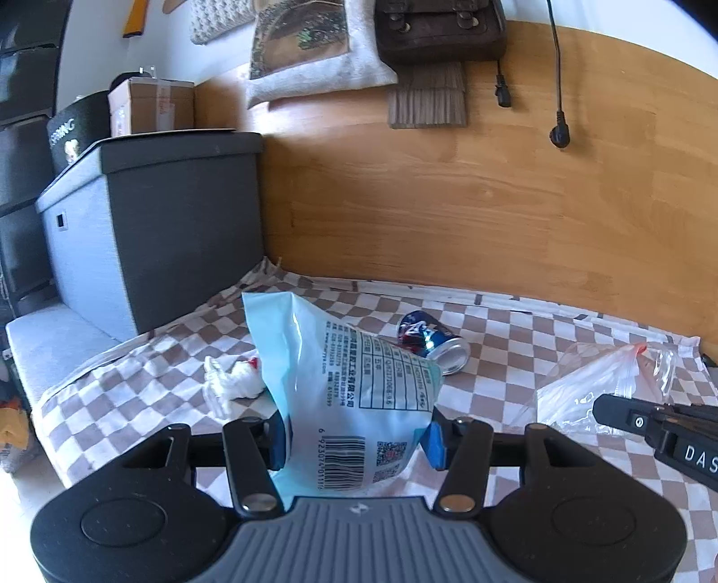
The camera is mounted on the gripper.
<question>Depth of the pale-blue printed plastic pouch at (341, 381) from the viewer?</question>
<answer>The distance from the camera to the pale-blue printed plastic pouch at (341, 381) is 0.125 m.</answer>
<question>Depth of the spot at (220, 301) from the viewer?</question>
<answer>The distance from the camera to the spot at (220, 301) is 0.613 m.</answer>
<question>Depth of the spot at (413, 266) from the viewer?</question>
<answer>The distance from the camera to the spot at (413, 266) is 0.612 m.</answer>
<question>Depth of the spot at (424, 306) from the viewer?</question>
<answer>The distance from the camera to the spot at (424, 306) is 0.588 m.</answer>
<question>Depth of the spot at (204, 422) from the viewer?</question>
<answer>The distance from the camera to the spot at (204, 422) is 0.341 m.</answer>
